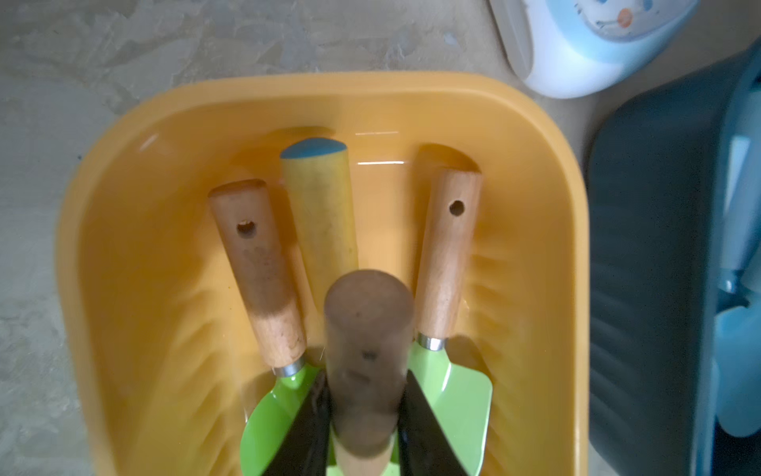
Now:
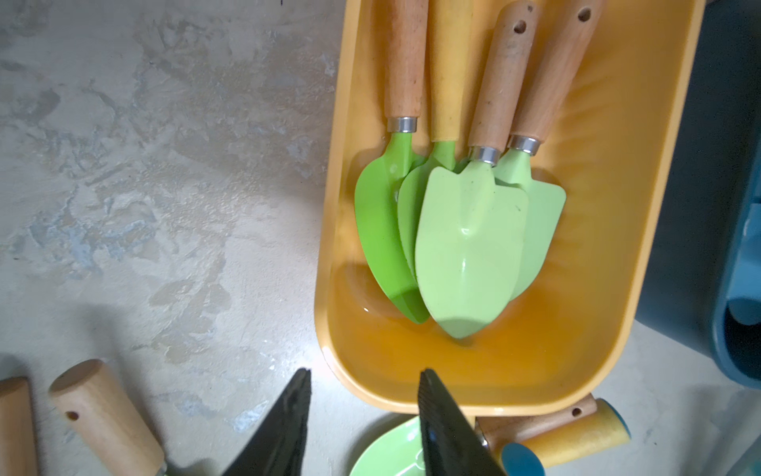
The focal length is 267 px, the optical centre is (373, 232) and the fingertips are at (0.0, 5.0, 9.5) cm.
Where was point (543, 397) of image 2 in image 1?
out of view
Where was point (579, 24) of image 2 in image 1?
[454, 219]
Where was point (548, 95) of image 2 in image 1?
[439, 295]
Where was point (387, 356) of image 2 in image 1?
out of view
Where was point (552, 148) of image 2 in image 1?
[471, 316]
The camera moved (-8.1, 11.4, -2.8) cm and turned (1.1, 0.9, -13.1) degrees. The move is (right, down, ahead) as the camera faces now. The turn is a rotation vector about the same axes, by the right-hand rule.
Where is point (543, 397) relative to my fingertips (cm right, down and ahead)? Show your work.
Match in image 1: out of view, so can't triangulate
Estimated depth ≈ 13.8 cm
Right of the camera ≈ 8.9 cm
Down from the camera ≈ 8.0 cm
Offset = (right, down, depth) − fingertips = (8.9, 8.0, 13.8) − (0.0, 5.0, 9.5) = (8.9, 3.0, 4.3) cm
Is that point where the fingertips would close? no
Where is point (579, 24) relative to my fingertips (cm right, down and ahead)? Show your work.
Match in image 1: (454, 219)
Lens distortion: small
With the camera's turn undone = (454, 219) rotated by (-1.1, -0.9, 13.1) degrees = (450, 242)
Disparity in y = 242 − 24 = 218 px
Pixels from centre = 242 − 232 = 10 px
Depth = (focal length × move down − pixels from centre × move ahead) / disparity = (267 × 11.4 − 10 × (-2.8)) / 218 = (3043.8 − (-28)) / 218 = 3071.8 / 218 = 14.1 cm
Right of the camera ≈ 11.0 cm
Down from the camera ≈ -10.4 cm
Offset = (right, down, depth) − fingertips = (11.0, -10.4, 14.1) − (0.0, 5.0, 9.5) = (11.0, -15.4, 4.6) cm
Is that point where the fingertips would close? no
